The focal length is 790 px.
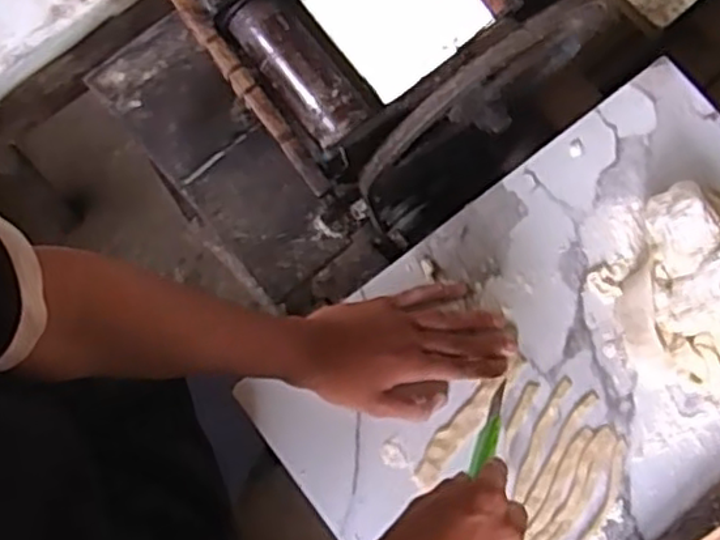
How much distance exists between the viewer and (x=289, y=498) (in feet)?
4.23

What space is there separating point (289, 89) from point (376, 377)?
0.861 ft

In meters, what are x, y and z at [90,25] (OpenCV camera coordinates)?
(-0.331, -0.300, 0.956)

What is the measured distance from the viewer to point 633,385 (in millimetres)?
663

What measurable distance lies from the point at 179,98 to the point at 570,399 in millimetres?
541

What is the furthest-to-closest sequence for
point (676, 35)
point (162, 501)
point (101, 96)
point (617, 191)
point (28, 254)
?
point (676, 35) > point (101, 96) > point (617, 191) > point (162, 501) > point (28, 254)

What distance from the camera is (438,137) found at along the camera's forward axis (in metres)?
0.70

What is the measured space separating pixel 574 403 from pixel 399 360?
157mm

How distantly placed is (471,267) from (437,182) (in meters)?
0.36

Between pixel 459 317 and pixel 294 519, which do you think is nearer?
pixel 459 317

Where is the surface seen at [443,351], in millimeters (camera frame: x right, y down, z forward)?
(66, 64, 634)

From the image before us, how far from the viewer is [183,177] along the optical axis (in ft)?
2.93

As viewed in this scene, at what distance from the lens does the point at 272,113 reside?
68.4 centimetres

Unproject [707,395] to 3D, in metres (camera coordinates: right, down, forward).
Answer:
(0.285, 0.102, 0.658)

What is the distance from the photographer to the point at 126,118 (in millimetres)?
899

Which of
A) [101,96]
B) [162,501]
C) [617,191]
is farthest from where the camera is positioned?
[101,96]

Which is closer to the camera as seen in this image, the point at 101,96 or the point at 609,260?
the point at 609,260

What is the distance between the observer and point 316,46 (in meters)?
0.69

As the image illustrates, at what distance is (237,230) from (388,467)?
1.174ft

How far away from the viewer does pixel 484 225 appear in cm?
67.9

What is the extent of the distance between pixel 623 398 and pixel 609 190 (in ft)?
0.58

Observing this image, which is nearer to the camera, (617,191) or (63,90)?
(617,191)

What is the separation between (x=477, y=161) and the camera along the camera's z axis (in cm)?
100.1
